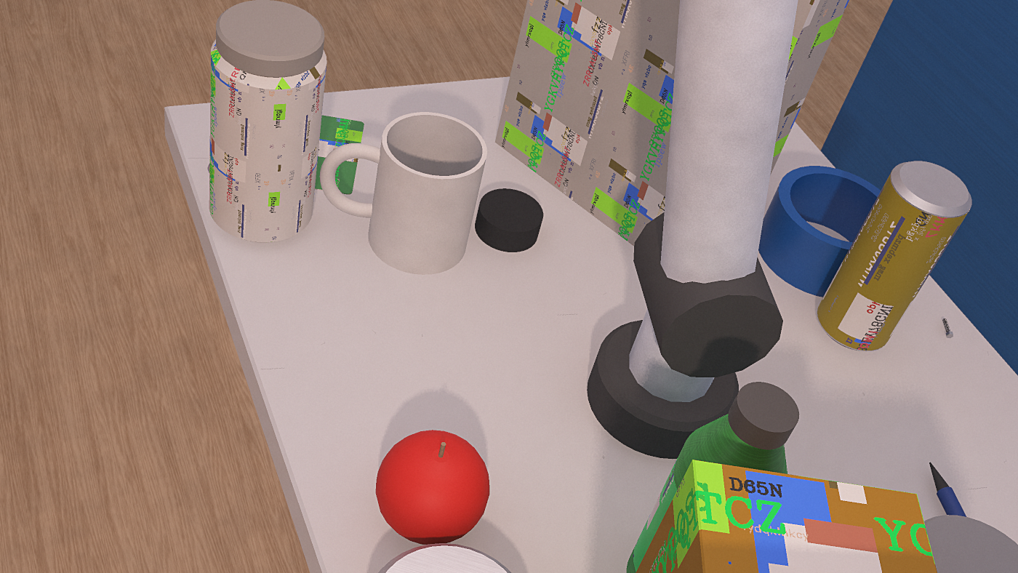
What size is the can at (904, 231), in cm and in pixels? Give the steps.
Actual span ≈ 13.9 cm
Edge pixels: (836, 342), (944, 168)
Span in the image = √((944 - 836)² + (342 - 168)²) = 205 px
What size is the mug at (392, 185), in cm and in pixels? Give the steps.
Actual span ≈ 10.3 cm
Edge pixels: (321, 170), (475, 204)
Span in the image = √((475 - 321)² + (204 - 170)²) = 158 px
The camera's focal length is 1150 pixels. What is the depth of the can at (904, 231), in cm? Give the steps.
Depth = focal length · actual span / span in the image = 1150 · 13.9 / 205 = 78.0 cm
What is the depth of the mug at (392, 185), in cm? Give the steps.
Depth = focal length · actual span / span in the image = 1150 · 10.3 / 158 = 75.0 cm
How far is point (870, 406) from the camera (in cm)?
76.5
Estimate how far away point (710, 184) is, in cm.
56.6
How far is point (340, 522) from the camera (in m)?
0.625
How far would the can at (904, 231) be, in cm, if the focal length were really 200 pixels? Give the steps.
Depth = focal length · actual span / span in the image = 200 · 13.9 / 205 = 13.6 cm
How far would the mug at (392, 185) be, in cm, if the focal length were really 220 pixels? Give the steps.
Depth = focal length · actual span / span in the image = 220 · 10.3 / 158 = 14.3 cm
